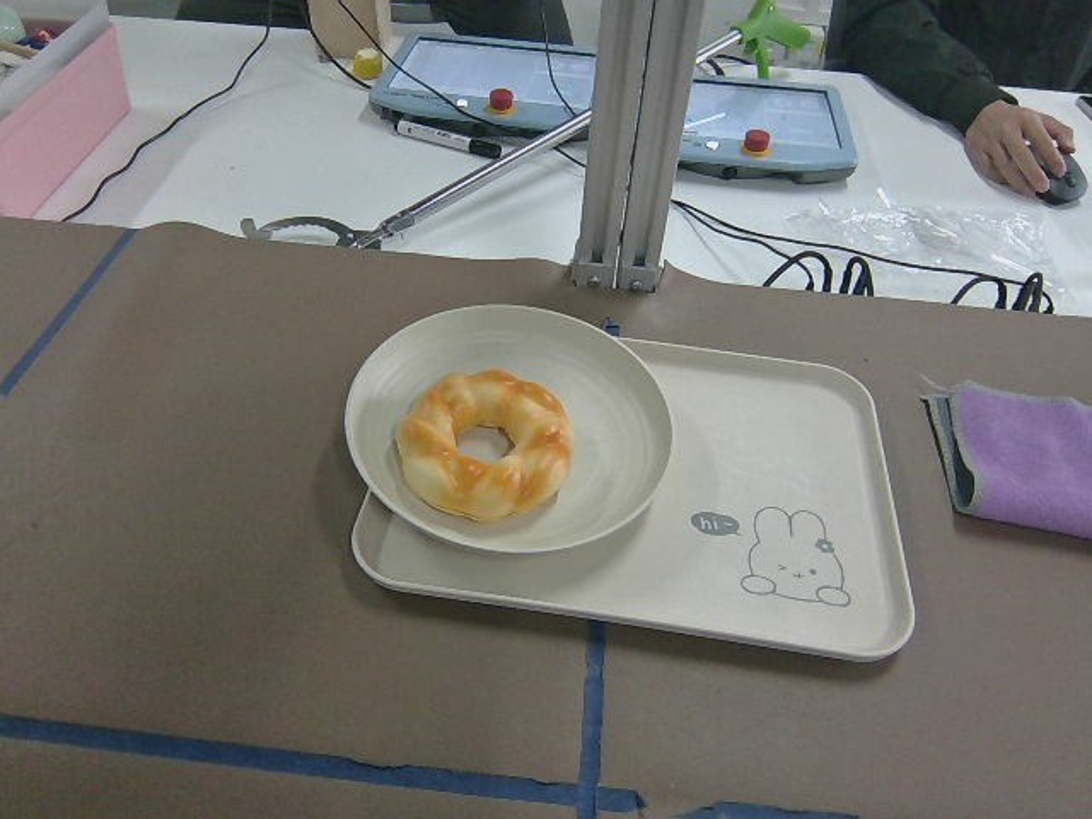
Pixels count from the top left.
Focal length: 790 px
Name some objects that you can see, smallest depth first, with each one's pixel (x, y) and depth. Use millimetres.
1. bread ring: [538, 425]; 472 mm
2. white rectangular tray: [772, 519]; 476 mm
3. purple cloth: [1024, 459]; 503 mm
4. white plate: [620, 413]; 517 mm
5. pink box: [48, 135]; 843 mm
6. clear plastic bag: [1010, 244]; 880 mm
7. black marker pen: [487, 149]; 958 mm

